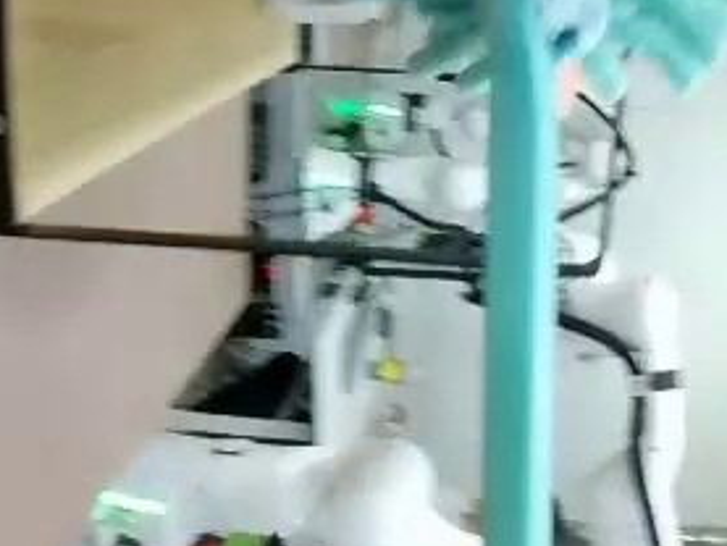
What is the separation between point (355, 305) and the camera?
8.564 feet

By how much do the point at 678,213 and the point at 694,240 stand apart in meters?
0.139

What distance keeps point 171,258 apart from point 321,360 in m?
1.427

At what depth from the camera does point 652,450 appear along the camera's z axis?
1102 millimetres

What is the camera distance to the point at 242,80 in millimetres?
565

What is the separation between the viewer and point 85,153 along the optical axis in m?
0.365

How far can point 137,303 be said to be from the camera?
85.1 centimetres

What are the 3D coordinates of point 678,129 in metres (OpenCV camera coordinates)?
(1.232, -0.569, 3.573)

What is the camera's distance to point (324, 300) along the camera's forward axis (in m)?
2.397

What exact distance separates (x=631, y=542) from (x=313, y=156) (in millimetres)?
1301

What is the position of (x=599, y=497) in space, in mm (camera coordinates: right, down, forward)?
(288, 278, 1125)

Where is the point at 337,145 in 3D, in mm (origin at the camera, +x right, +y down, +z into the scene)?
(-64, -299, 2229)

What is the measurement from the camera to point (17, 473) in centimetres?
64.1

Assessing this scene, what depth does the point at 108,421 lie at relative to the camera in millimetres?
801

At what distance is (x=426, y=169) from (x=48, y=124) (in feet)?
6.060

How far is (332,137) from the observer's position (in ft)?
7.480
